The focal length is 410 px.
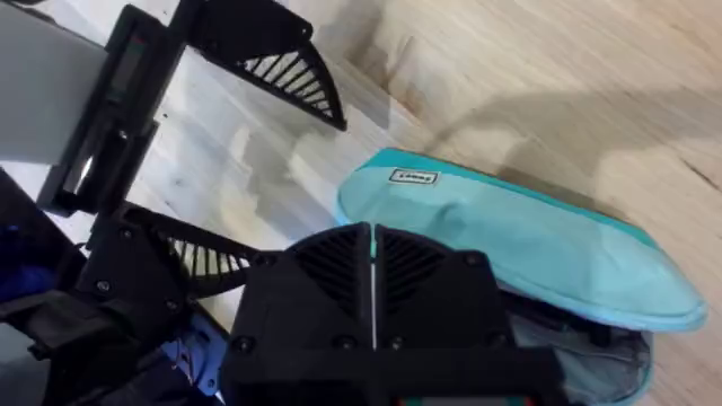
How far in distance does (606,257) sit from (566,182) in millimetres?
78

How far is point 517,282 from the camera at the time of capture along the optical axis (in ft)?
0.794

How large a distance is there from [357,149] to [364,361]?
0.854ft

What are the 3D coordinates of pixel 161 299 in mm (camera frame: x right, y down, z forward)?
(-110, 55, 223)

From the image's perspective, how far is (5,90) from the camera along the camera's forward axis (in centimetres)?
14.6

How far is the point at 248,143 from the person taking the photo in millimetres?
380

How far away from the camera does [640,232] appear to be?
277mm

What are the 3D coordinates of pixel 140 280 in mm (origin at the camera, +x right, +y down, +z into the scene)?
(-119, 44, 217)

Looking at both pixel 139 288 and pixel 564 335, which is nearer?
pixel 139 288

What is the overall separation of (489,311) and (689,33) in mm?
261

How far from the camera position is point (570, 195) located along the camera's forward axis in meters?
0.300

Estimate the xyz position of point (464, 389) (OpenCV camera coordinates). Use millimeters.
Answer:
(22, 44, 94)

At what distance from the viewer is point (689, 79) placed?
0.875 ft

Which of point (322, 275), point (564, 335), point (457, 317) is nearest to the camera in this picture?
point (457, 317)

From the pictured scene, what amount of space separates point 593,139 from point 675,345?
0.158 meters

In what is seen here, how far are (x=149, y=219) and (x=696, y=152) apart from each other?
34.0cm

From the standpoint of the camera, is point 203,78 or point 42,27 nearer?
point 42,27

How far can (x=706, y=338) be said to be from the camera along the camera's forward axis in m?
0.286

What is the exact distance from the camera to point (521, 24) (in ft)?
0.962

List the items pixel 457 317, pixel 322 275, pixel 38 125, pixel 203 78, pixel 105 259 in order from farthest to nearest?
pixel 203 78 > pixel 105 259 > pixel 38 125 > pixel 322 275 > pixel 457 317

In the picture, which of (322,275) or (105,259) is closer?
(322,275)

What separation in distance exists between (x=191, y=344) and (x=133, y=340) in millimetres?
60

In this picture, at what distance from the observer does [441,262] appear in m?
0.145
